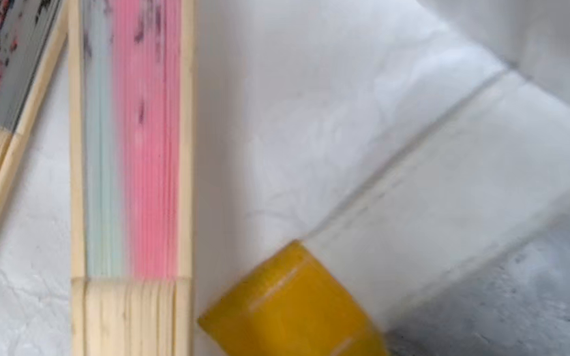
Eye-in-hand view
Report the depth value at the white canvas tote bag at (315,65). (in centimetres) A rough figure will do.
Approx. 21 centimetres.
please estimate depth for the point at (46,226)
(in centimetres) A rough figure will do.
Approx. 15 centimetres.
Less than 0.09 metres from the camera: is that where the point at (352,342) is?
No.
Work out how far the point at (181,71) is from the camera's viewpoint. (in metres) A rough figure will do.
Approx. 0.09 metres.
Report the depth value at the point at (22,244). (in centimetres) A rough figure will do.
Approx. 14 centimetres.
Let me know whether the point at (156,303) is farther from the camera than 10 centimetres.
No.
